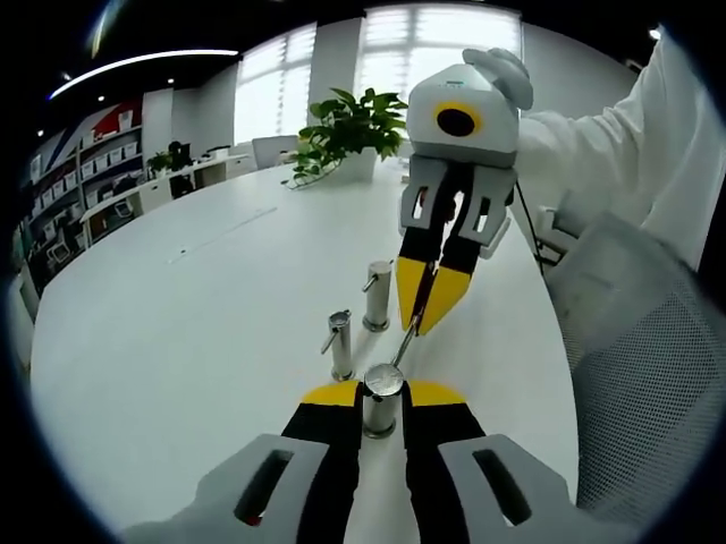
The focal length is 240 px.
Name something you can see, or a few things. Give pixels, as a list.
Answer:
- cotter pin [405, 339]

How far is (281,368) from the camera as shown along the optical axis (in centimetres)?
17.8

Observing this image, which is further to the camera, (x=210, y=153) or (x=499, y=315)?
(x=210, y=153)

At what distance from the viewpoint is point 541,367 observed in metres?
0.188

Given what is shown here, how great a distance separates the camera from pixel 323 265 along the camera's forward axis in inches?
12.49

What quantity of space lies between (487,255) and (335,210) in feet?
1.404

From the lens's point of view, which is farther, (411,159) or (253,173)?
(253,173)

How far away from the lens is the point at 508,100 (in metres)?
0.100

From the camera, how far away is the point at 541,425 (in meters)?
0.136

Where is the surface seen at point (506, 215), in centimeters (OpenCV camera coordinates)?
(8.4, -4.0, 13.9)

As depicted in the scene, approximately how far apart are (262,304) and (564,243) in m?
1.836

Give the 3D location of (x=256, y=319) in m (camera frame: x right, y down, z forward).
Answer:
(-0.126, 0.043, 0.222)

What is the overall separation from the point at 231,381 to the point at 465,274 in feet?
0.642

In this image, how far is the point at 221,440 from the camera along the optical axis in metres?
0.113

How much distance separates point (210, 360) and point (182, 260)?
9.78 inches

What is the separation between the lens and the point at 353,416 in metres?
0.078

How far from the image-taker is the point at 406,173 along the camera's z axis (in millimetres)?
1071

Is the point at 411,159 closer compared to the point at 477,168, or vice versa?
the point at 477,168
